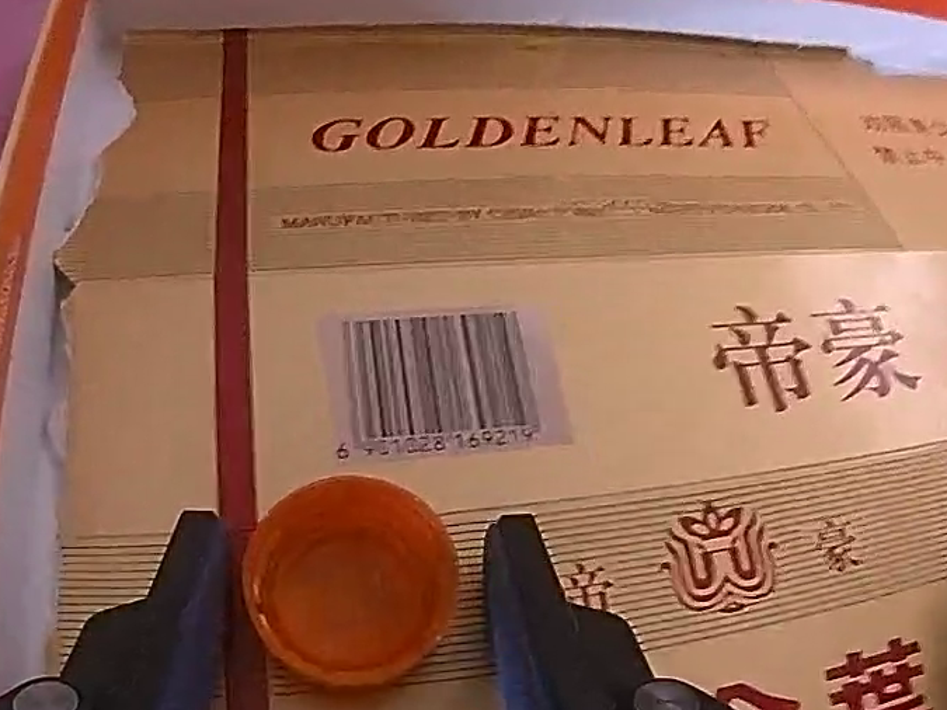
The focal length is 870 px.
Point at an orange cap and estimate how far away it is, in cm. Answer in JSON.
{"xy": [345, 570], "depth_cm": 12.1}
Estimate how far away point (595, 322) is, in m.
0.154
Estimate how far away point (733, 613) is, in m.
0.124
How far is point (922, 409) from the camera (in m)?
0.148
